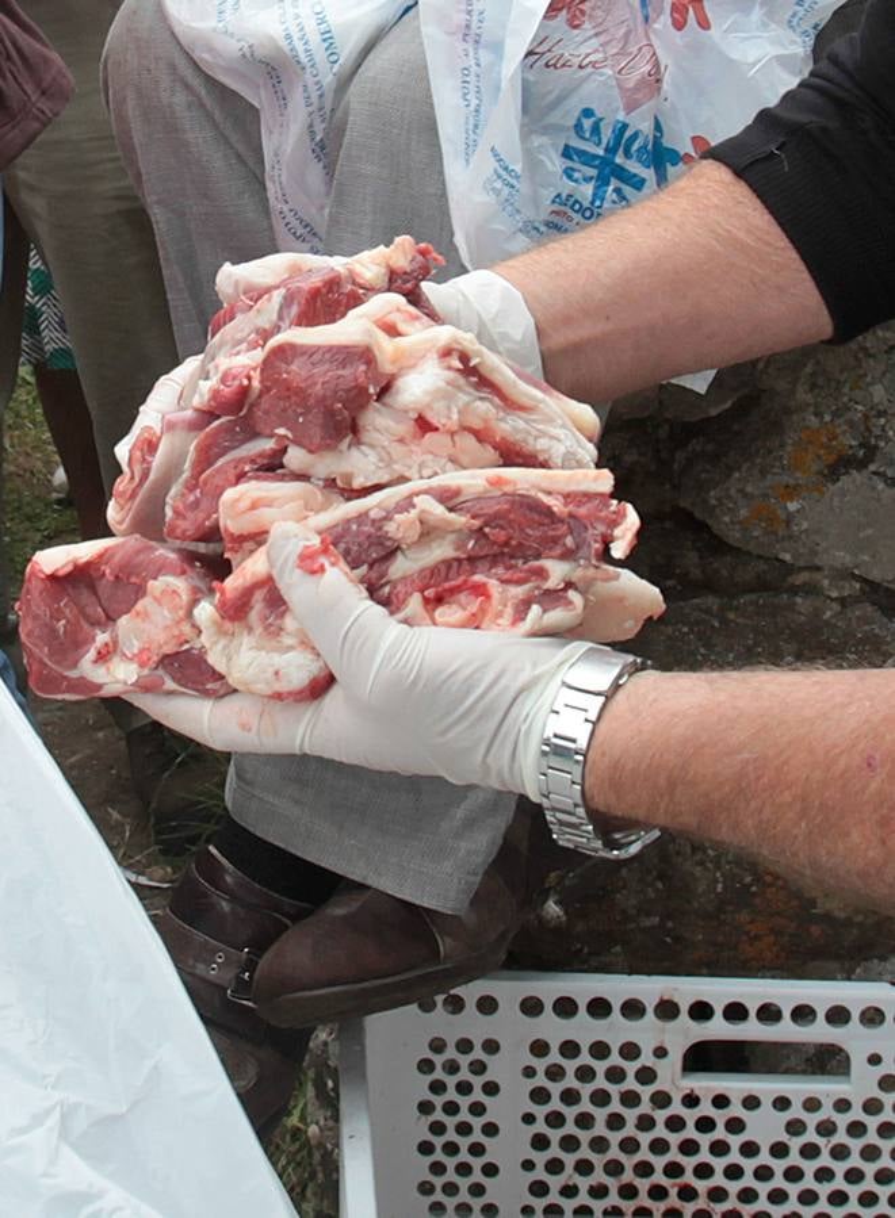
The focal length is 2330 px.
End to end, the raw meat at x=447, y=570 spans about 0.178 meters.
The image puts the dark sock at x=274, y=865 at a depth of 1.149 meters.
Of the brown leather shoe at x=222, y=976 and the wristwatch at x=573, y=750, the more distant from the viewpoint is the brown leather shoe.
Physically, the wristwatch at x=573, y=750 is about 0.078 meters in length.
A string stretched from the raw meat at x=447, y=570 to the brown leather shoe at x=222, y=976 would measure 0.291 meters.
